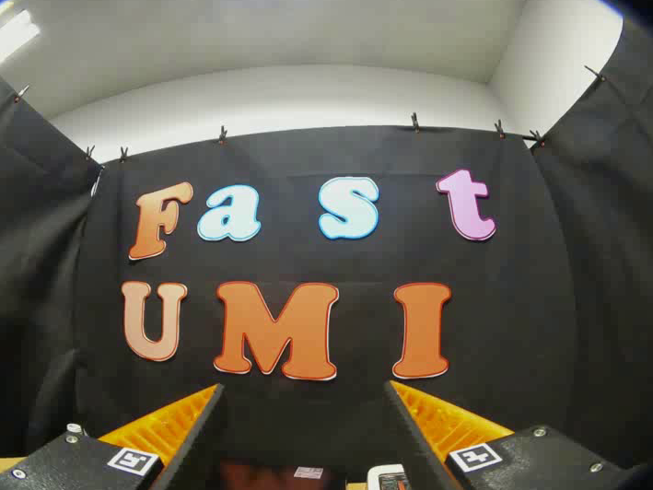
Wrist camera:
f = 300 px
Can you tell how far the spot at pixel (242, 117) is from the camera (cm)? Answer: 187.0 centimetres
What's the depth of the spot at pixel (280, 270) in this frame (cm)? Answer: 82.5 centimetres
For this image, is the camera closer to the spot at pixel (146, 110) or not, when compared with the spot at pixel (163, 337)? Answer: No
